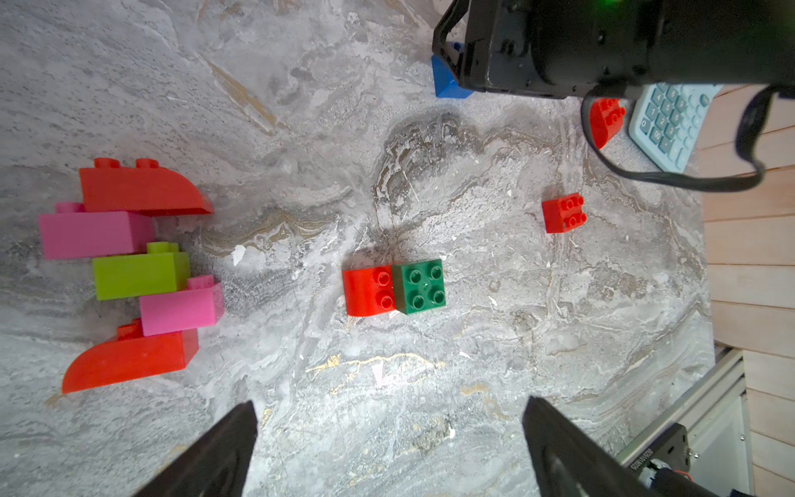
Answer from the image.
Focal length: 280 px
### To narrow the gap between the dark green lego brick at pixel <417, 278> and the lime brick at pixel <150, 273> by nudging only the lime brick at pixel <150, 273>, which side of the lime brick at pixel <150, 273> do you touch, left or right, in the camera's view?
Left

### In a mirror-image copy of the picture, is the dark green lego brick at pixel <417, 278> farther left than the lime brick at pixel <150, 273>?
Yes

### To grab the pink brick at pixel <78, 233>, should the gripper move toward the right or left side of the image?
Left

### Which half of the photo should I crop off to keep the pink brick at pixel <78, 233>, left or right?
Right

